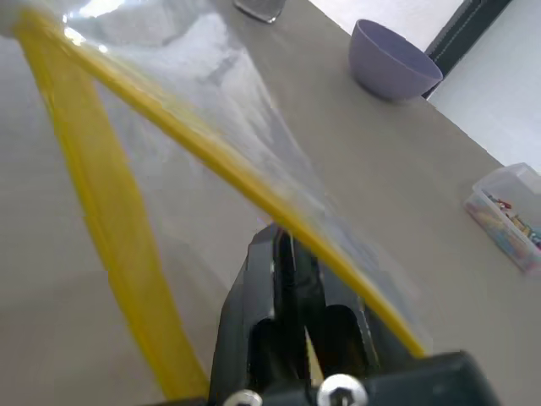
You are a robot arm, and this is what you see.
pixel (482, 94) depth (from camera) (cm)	71.6
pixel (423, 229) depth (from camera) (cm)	28.5
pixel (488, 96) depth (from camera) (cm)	70.7
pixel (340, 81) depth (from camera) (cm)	41.9
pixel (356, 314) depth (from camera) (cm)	6.2
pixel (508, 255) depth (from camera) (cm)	30.6
